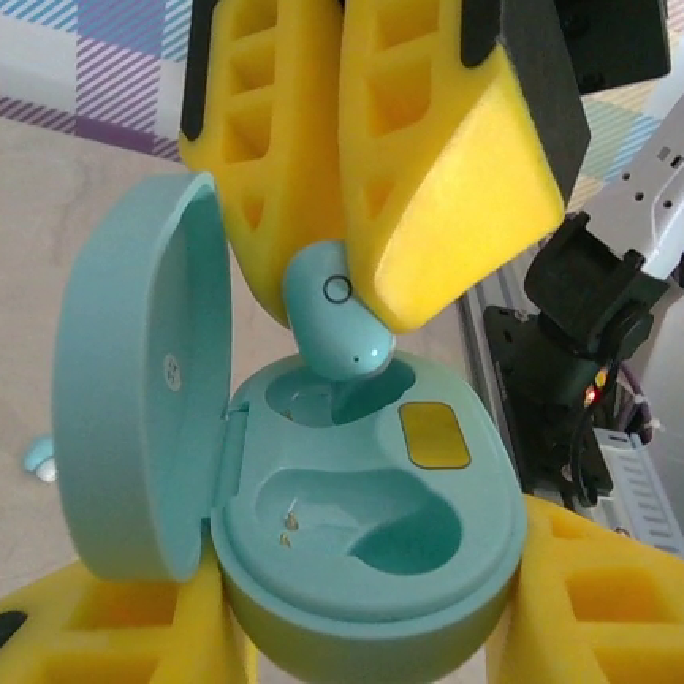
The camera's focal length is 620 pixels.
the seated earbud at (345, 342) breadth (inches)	0.4
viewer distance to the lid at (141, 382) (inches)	2.2
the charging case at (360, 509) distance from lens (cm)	8.0
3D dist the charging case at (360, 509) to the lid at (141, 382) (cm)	3.6
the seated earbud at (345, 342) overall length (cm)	2.0
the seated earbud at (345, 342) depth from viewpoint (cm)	8.7
